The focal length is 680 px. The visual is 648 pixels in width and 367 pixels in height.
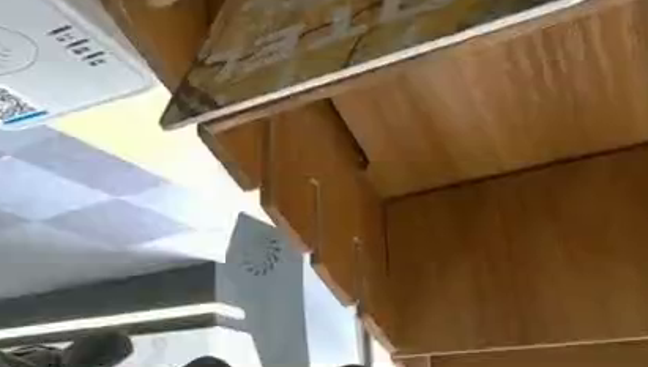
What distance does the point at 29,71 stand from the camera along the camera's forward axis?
0.215m

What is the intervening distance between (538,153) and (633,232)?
0.104 feet

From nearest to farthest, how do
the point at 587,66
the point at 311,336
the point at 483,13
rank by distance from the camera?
1. the point at 483,13
2. the point at 587,66
3. the point at 311,336

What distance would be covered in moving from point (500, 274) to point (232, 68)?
0.132 meters

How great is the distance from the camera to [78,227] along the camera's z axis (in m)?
2.715

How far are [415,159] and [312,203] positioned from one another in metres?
0.044

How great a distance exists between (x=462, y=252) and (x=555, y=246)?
2.5cm

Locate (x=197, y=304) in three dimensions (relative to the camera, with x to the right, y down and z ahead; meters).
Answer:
(-0.622, 0.598, 3.283)

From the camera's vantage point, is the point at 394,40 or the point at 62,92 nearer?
the point at 394,40

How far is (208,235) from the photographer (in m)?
2.949

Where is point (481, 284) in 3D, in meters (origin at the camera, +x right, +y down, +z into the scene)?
(0.043, 0.029, 0.203)

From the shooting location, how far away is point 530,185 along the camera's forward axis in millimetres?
206

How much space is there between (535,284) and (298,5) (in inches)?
5.02

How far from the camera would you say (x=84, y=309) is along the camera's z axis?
11.724ft

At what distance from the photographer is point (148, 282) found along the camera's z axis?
11.275 ft

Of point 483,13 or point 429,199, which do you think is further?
point 429,199

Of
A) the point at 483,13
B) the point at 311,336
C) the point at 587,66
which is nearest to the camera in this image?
the point at 483,13

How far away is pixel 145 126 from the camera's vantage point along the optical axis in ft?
1.064

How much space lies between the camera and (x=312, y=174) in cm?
18.7

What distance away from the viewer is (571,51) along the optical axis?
0.581 ft

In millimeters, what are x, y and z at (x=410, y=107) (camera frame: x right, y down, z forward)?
(23, -21, 198)

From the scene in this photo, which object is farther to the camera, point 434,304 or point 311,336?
point 311,336
